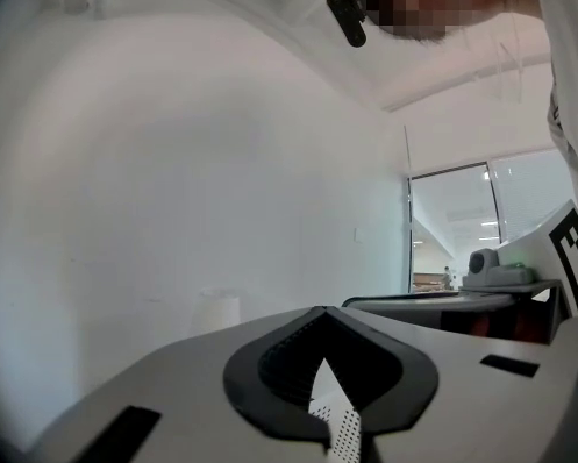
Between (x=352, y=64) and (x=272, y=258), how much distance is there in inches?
93.23

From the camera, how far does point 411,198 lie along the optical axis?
66.31 inches

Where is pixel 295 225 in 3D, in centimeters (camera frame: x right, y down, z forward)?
(3.3, -3.1, 84.8)

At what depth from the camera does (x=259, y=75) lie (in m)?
0.75

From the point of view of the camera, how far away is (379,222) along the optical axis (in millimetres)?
1327

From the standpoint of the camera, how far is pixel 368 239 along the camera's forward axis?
1203mm

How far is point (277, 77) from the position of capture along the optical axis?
81.0 cm

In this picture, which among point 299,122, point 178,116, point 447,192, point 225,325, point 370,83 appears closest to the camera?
point 225,325

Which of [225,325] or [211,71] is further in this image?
[211,71]

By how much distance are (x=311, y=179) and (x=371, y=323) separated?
90.2cm

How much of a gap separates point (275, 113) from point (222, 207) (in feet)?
1.83

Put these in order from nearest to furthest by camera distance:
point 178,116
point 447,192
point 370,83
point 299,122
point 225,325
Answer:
1. point 225,325
2. point 178,116
3. point 299,122
4. point 447,192
5. point 370,83

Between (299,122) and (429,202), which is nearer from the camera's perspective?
(299,122)

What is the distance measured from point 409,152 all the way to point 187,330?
247.5 cm

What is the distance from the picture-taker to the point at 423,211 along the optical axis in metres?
1.65

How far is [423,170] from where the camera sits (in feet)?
4.97

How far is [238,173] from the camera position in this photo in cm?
70.0

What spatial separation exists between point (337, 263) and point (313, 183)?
48.9 centimetres

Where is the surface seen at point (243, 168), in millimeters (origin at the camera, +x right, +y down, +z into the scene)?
(-195, -261, 711)

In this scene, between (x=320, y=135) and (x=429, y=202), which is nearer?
(x=320, y=135)

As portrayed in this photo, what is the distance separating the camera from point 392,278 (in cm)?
138.7

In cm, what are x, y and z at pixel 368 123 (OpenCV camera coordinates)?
(73.7, -105.3, 140.1)

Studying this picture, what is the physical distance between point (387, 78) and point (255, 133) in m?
2.10
